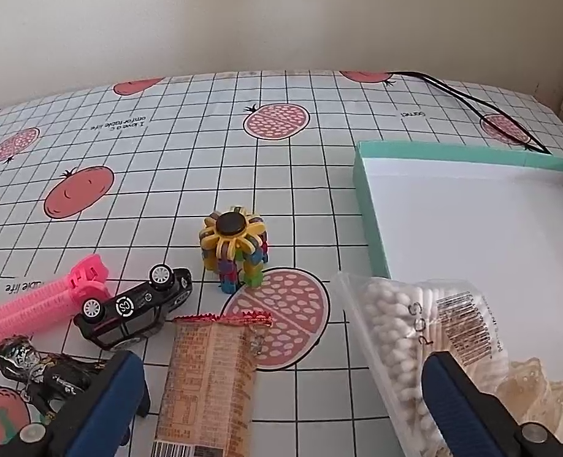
Seen from the camera, the spot at (x=306, y=392) lies at a depth of 7.3 in.
Seen from the camera, the spot at (x=540, y=381) lies at a depth of 5.4 in.
Seen from the camera, the spot at (x=241, y=154) lies at a depth of 12.9 in.
Seen from the camera, the spot at (x=264, y=352) lies at a depth of 8.0 in.
